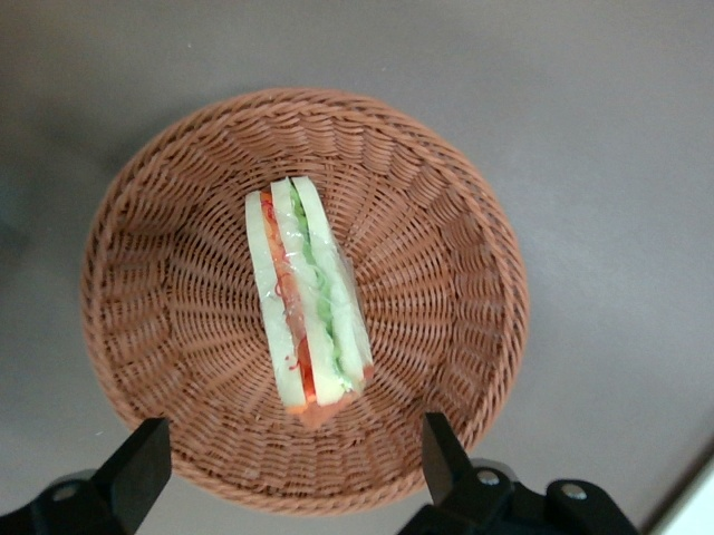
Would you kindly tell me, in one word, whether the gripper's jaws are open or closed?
Open
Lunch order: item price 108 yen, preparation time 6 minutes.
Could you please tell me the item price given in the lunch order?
The item price is 108 yen.
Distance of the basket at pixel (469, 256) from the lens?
The basket at pixel (469, 256) appears at a camera distance of 29.5 centimetres.
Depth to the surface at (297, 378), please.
The distance between the lens and the surface at (297, 378) is 22.4 centimetres.
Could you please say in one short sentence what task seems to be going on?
The gripper seems to be either picking up a sandwich from a basket or placing it there.
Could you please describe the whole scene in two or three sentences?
A round brown wicker basket sits on a plain grey surface, with a sandwich in clear wrapping lying inside it. The sandwich shows white bread with red and green fillings. Two black gripper fingers reach in from the bottom edge of the photo.
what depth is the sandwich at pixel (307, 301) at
From where the picture was taken, the sandwich at pixel (307, 301) is about 23.6 centimetres away.
